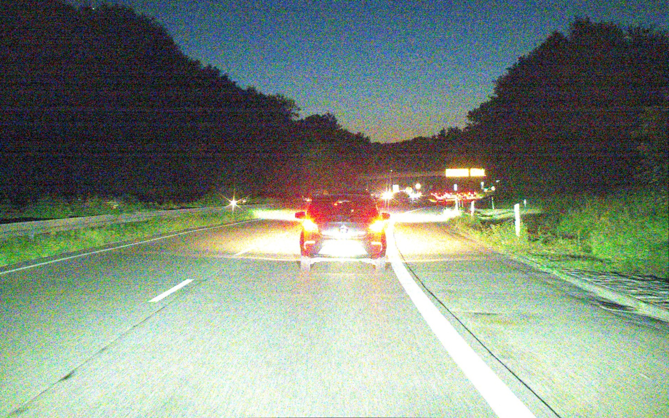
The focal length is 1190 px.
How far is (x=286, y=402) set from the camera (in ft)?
28.3

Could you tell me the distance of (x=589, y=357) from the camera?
446 inches

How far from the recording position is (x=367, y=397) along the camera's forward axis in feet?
29.3

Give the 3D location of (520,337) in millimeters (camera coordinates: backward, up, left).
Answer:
(-12869, -1423, -2032)

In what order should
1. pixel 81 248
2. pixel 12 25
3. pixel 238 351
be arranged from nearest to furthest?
pixel 238 351, pixel 81 248, pixel 12 25

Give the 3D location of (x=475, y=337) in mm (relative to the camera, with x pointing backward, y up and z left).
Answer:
(-12868, -1419, -1542)

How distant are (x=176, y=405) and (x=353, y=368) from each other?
2.32 meters

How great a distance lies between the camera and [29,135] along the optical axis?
3145 inches

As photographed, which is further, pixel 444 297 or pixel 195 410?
pixel 444 297

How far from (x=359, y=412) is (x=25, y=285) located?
11.5m

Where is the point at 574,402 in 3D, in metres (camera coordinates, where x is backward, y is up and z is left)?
(-8.82, -1.45, -1.79)

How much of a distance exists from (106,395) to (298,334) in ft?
13.7

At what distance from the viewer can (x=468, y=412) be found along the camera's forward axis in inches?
331

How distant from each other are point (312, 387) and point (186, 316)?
527cm

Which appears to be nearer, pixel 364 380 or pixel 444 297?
pixel 364 380

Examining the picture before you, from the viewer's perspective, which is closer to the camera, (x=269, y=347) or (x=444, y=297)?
(x=269, y=347)

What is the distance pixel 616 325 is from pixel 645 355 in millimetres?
2596

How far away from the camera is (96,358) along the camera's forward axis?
34.9 feet

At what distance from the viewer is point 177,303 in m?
15.8

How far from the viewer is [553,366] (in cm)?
1075

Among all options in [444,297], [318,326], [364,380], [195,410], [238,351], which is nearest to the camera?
[195,410]

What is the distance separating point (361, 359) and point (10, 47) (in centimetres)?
6385

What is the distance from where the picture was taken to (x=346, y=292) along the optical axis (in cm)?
1824
